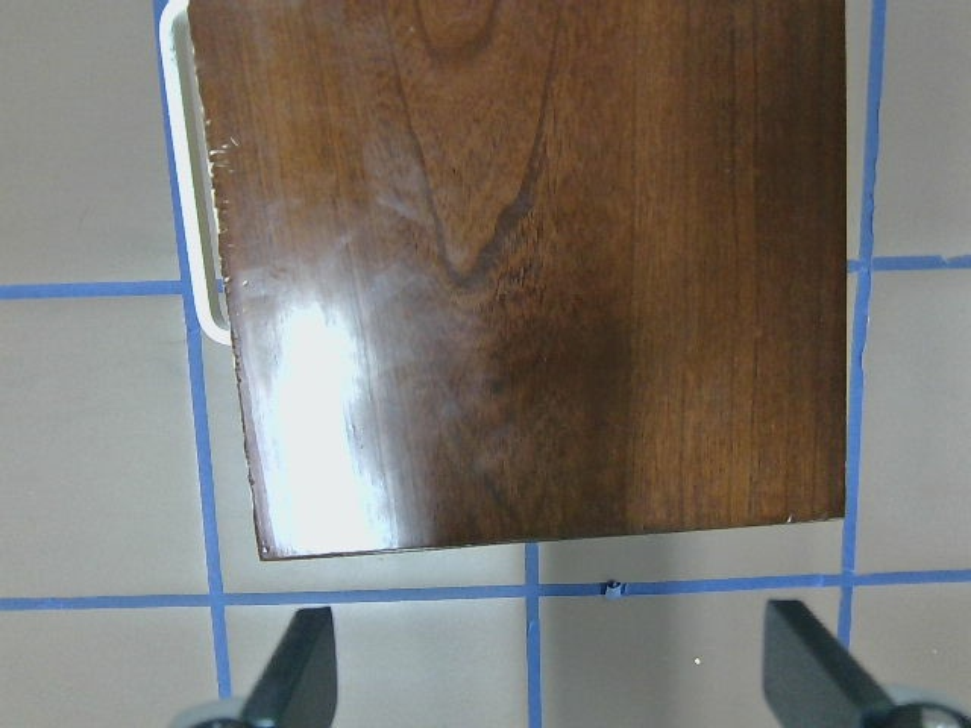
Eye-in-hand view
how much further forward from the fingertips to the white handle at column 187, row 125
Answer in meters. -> 0.196m.
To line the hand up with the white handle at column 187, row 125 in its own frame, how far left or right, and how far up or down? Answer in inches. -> Left: 6.3in, up: 6.0in.
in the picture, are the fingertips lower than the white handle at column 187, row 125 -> Yes.
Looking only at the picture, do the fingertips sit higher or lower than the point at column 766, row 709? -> Higher.
